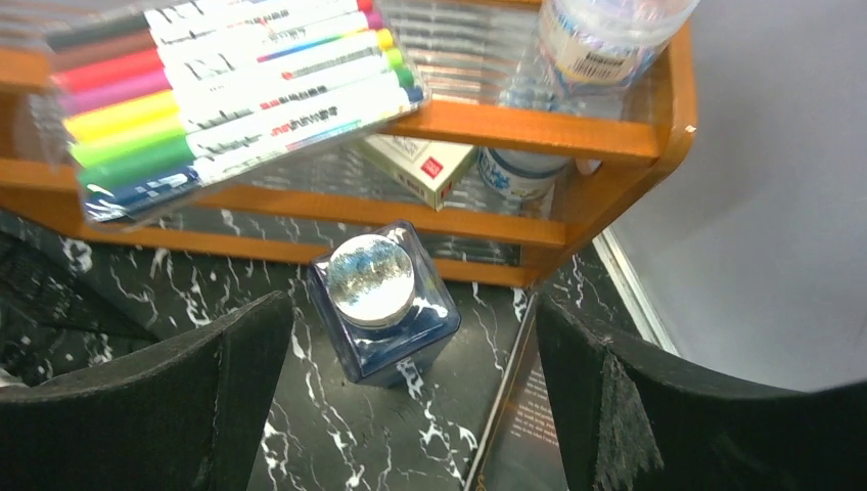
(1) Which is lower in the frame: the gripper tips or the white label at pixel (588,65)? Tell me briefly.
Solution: The gripper tips are lower in the frame.
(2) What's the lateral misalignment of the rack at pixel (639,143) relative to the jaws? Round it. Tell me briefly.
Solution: Close to 11 cm right.
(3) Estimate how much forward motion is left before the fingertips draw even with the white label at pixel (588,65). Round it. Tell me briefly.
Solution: Around 10 cm to go.
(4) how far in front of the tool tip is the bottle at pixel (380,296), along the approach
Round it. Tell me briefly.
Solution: 1 cm forward.
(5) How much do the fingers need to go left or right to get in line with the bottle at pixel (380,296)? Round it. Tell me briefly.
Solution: 1 cm left.
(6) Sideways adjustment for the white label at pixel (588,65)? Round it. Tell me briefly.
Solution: For the white label at pixel (588,65): 8 cm right.
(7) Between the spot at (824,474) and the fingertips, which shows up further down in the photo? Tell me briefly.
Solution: The spot at (824,474) is further down in the photo.
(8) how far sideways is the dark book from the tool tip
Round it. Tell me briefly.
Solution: Roughly 9 cm right.
